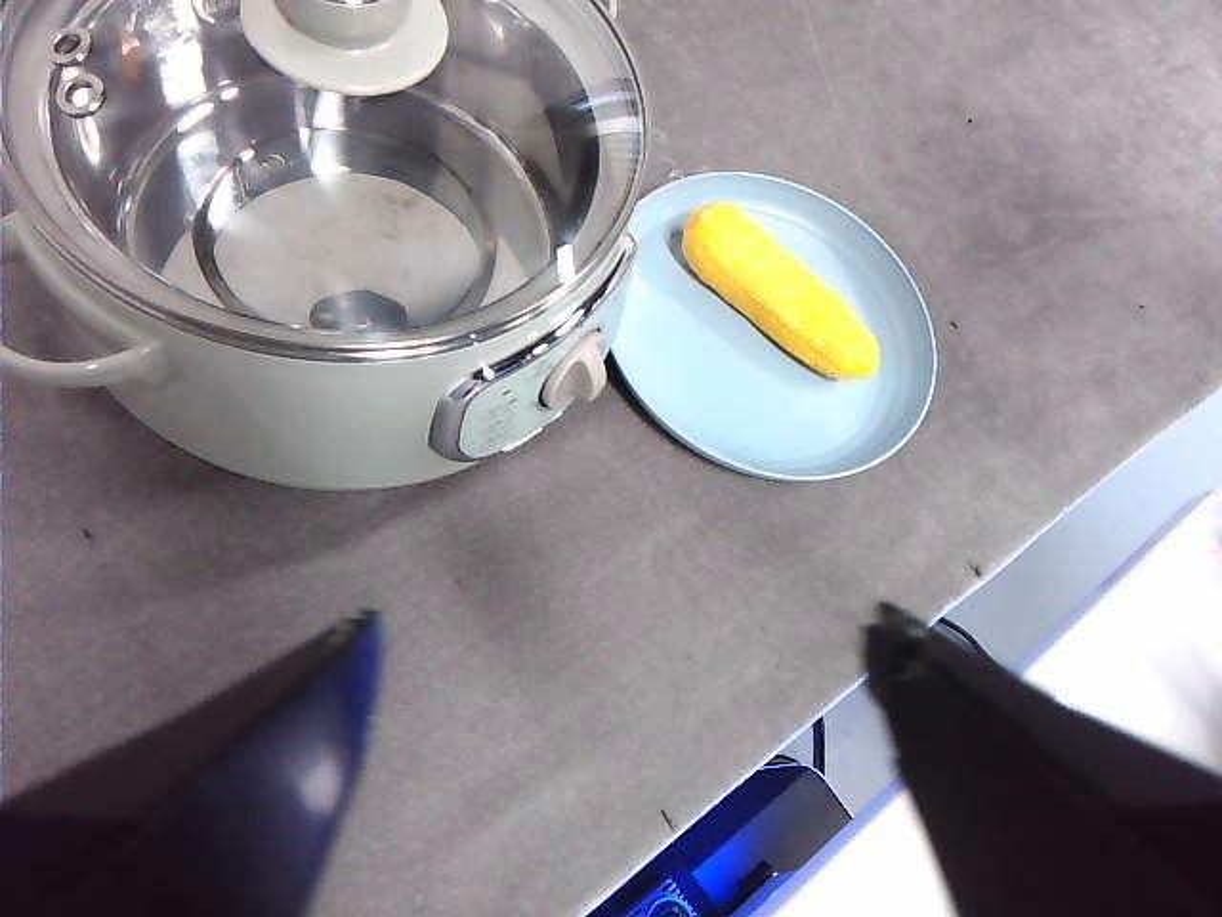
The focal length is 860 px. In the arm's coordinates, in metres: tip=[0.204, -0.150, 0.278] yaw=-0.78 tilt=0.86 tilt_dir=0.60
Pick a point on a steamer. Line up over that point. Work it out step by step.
Steamer: at (289, 409)
Spot straight below the gripper: (489, 814)
Gap right in the picture ≈ -0.090 m
Gap up in the picture ≈ 0.128 m
Picture right, in the arm's axes = (cos(yaw), sin(yaw)) = (cos(-0.78), sin(-0.78)) = (0.711, -0.703)
Picture up, in the arm's axes = (-sin(yaw), cos(yaw)) = (0.703, 0.711)
Move = gap right × picture right + gap up × picture up = -0.090 × (0.711, -0.703) + 0.128 × (0.703, 0.711) = (0.026, 0.154) m
Goal = tip + move = (0.204, -0.150) + (0.026, 0.154) = (0.230, 0.004) m
Length of the move = √(0.026² + 0.154²) = 0.156 m
Lined up to begin with (within 0.02 m)? 0.156 ≥ 0.02, so no
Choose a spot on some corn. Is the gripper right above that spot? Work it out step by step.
Corn: at (781, 287)
Spot straight below the gripper: (489, 814)
Gap right in the picture ≈ 0.140 m
Gap up in the picture ≈ 0.271 m
Picture right, in the arm's axes = (cos(yaw), sin(yaw)) = (cos(-0.78), sin(-0.78)) = (0.711, -0.703)
Picture up, in the arm's axes = (-sin(yaw), cos(yaw)) = (0.703, 0.711)
Move = gap right × picture right + gap up × picture up = 0.140 × (0.711, -0.703) + 0.271 × (0.703, 0.711) = (0.290, 0.094) m
Goal = tip + move = (0.204, -0.150) + (0.290, 0.094) = (0.494, -0.056) m
Length of the move = √(0.290² + 0.094²) = 0.305 m
Lined up (within 0.02 m)? 0.305 ≥ 0.02, so no
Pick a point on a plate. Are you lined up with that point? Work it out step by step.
Plate: at (764, 409)
Spot straight below the gripper: (489, 814)
Gap right in the picture ≈ 0.135 m
Gap up in the picture ≈ 0.206 m
Picture right, in the arm's axes = (cos(yaw), sin(yaw)) = (cos(-0.78), sin(-0.78)) = (0.711, -0.703)
Picture up, in the arm's axes = (-sin(yaw), cos(yaw)) = (0.703, 0.711)
Move = gap right × picture right + gap up × picture up = 0.135 × (0.711, -0.703) + 0.206 × (0.703, 0.711) = (0.241, 0.052) m
Goal = tip + move = (0.204, -0.150) + (0.241, 0.052) = (0.445, -0.098) m
Length of the move = √(0.241² + 0.052²) = 0.247 m
Lined up (within 0.02 m)? 0.247 ≥ 0.02, so no
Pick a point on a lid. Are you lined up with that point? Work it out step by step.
Lid: at (537, 115)
Spot straight below the gripper: (489, 814)
Gap right in the picture ≈ -0.005 m, ignoring height (the point only appears right of the landing spot because of the viewpoint)
Gap up in the picture ≈ 0.296 m
Picture right, in the arm's axes = (cos(yaw), sin(yaw)) = (cos(-0.78), sin(-0.78)) = (0.711, -0.703)
Picture up, in the arm's axes = (-sin(yaw), cos(yaw)) = (0.703, 0.711)
Move = gap right × picture right + gap up × picture up = -0.005 × (0.711, -0.703) + 0.296 × (0.703, 0.711) = (0.205, 0.214) m
Goal = tip + move = (0.204, -0.150) + (0.205, 0.214) = (0.409, 0.064) m
Length of the move = √(0.205² + 0.214²) = 0.296 m
Lined up (within 0.02 m)? 0.296 ≥ 0.02, so no
